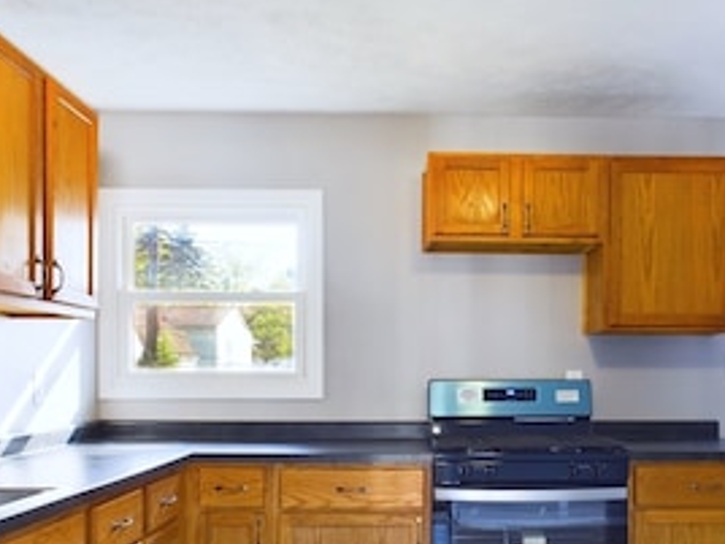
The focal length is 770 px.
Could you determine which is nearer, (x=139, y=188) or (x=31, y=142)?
(x=31, y=142)

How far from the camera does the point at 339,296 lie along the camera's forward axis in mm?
3679

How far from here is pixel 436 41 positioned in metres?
2.92

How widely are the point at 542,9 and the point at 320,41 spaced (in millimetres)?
819

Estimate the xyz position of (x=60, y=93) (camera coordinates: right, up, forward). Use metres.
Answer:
(-0.98, 0.57, 2.77)

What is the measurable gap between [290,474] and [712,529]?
1.67 m

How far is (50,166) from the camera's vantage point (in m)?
2.66

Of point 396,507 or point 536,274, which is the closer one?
point 396,507

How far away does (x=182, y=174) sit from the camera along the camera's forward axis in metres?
3.80

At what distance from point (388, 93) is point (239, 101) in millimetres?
683

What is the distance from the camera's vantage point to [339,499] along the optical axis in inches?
114

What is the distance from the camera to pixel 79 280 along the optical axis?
283cm

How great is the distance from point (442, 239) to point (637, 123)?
116 centimetres

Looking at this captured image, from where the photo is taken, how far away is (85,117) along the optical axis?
2978 millimetres

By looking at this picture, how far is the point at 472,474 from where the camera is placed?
284 centimetres

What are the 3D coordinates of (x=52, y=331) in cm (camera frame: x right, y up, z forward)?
(-129, -28, 340)

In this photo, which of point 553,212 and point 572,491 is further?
point 553,212

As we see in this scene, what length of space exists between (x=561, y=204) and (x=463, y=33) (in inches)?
34.3

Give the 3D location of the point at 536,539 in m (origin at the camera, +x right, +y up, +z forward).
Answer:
(0.67, -1.03, 2.78)

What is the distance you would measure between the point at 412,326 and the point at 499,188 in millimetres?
771

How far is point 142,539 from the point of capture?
2.50 m
